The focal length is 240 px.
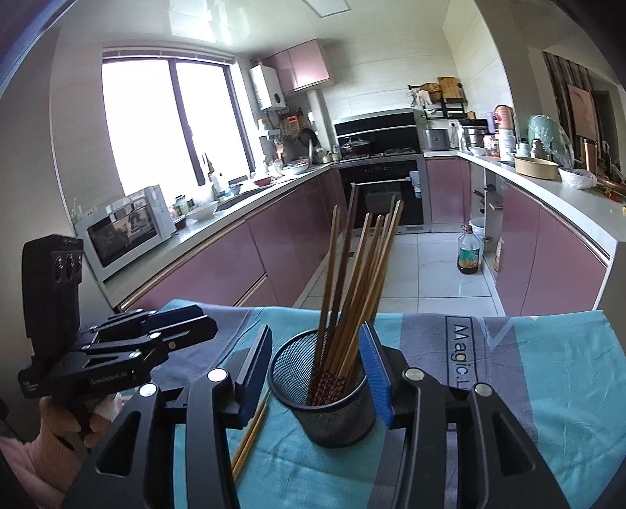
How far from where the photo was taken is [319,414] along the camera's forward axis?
0.15 m

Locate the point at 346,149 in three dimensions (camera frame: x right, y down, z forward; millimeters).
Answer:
(314, -1207, 2159)

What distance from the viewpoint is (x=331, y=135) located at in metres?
2.43

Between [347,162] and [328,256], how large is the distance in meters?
0.93

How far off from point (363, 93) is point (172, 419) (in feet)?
9.47

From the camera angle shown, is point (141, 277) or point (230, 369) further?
point (141, 277)

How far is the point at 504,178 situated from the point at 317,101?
2.20 m

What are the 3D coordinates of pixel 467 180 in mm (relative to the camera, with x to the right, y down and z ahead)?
(1313, -777, 1660)

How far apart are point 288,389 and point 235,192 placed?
1723 mm

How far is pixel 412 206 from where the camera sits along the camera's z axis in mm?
2102

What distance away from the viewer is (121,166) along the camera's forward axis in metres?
1.01

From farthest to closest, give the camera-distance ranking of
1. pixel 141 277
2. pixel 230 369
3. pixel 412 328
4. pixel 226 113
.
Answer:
pixel 226 113
pixel 141 277
pixel 412 328
pixel 230 369

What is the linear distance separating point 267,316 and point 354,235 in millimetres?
2199

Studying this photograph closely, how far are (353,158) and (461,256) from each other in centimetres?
137.9

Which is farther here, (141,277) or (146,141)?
(146,141)

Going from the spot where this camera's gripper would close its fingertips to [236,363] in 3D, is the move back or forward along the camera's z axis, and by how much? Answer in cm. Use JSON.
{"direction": "back", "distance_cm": 4.0}

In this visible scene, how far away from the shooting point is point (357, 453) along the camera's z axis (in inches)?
7.14

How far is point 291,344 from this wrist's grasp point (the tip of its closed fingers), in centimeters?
9.2

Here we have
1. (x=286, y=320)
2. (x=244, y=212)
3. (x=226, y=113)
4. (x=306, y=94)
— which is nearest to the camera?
(x=286, y=320)

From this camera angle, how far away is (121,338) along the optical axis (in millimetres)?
155

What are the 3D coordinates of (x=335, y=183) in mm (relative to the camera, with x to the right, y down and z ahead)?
(199, -857, 2245)

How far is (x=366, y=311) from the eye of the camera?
0.18 metres

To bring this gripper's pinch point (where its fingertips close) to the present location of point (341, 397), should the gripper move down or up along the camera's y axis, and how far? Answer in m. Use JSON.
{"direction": "down", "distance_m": 0.073}

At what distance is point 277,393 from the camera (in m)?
0.17

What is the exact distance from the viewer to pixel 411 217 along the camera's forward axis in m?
2.17

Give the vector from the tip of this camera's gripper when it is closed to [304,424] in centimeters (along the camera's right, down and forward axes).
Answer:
(-1.0, 9.7, 5.0)

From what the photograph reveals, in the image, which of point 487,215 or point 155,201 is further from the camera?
point 487,215
